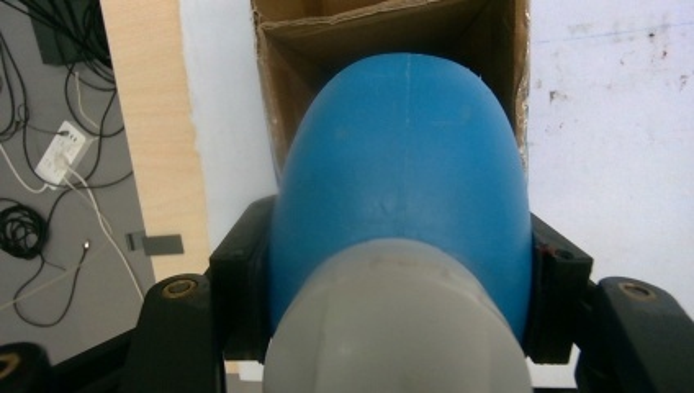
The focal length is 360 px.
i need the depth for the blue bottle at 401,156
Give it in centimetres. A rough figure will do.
7 cm

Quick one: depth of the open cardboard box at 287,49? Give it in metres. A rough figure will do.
0.16 m

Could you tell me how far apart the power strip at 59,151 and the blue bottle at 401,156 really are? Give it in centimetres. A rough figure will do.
138 cm

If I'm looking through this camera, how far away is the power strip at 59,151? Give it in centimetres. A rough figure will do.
110 cm

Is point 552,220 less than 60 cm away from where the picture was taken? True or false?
true

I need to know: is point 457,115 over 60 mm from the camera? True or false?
true

